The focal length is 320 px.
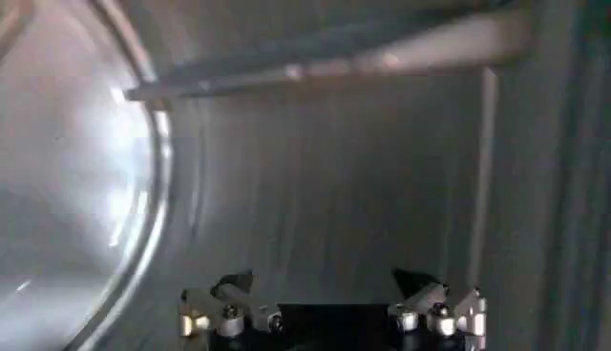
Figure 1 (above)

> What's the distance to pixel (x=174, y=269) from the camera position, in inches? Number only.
17.6
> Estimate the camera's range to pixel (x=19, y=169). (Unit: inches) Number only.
15.0
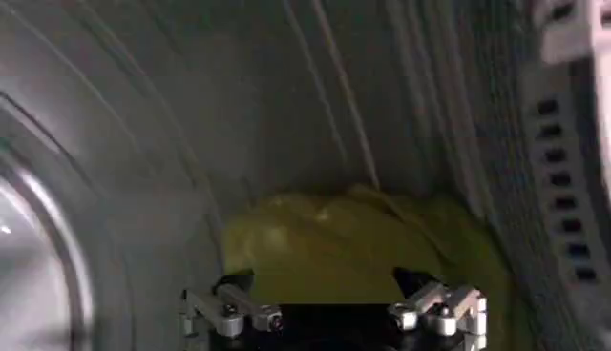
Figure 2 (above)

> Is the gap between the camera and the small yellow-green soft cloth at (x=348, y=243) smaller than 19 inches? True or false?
True.
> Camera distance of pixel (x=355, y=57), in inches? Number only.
11.3
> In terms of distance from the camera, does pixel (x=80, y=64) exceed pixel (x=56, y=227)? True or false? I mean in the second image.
False.
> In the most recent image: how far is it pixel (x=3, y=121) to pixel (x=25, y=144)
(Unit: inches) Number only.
1.3
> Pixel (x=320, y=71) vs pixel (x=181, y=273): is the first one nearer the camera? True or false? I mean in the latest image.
True.
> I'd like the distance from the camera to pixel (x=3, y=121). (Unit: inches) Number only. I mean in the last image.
14.4
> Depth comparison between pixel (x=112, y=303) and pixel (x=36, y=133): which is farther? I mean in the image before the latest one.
pixel (x=112, y=303)
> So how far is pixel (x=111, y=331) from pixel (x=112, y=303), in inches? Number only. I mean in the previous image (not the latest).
1.5
